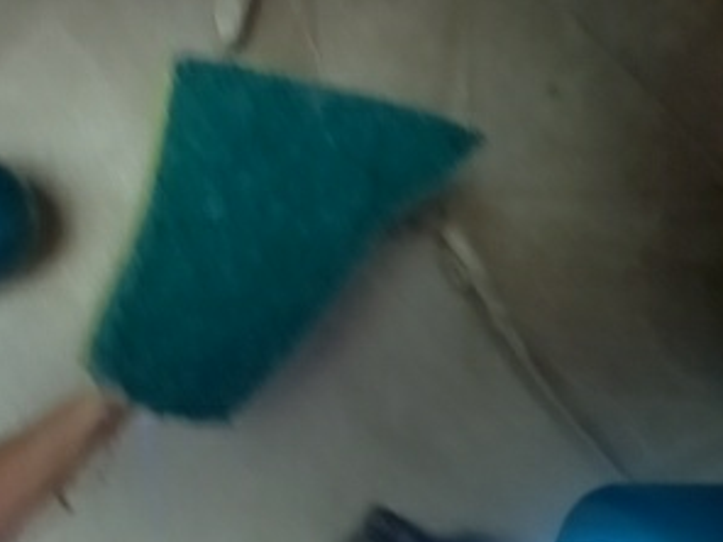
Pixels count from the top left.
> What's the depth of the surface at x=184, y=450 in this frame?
142 millimetres, roughly.
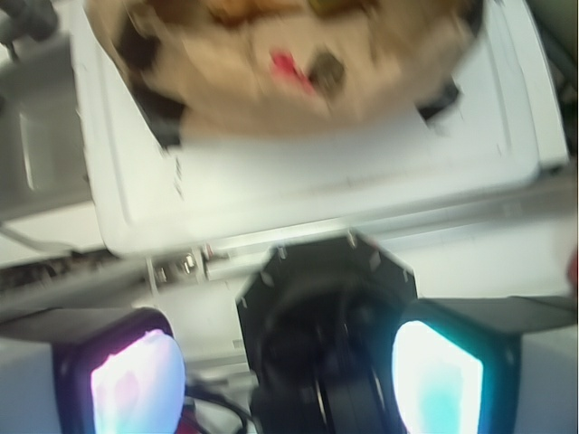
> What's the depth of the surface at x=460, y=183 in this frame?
252 millimetres, roughly.
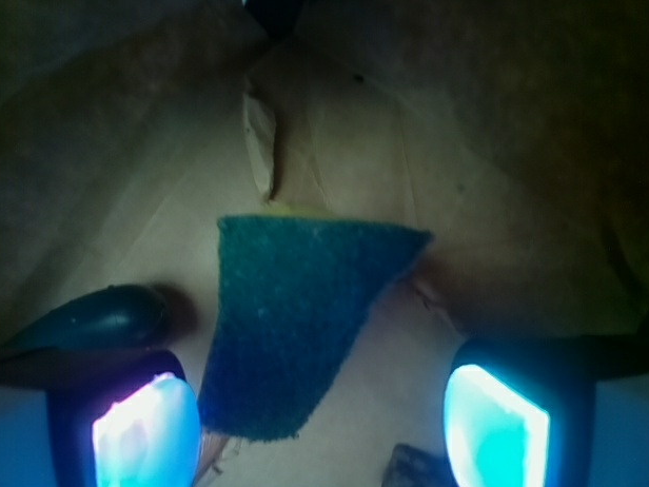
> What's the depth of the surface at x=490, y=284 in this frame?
107 millimetres, roughly.
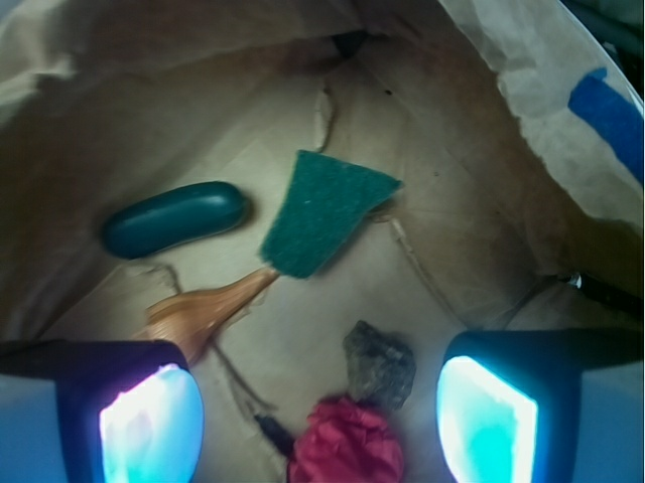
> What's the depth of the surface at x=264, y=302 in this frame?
165 millimetres, roughly.
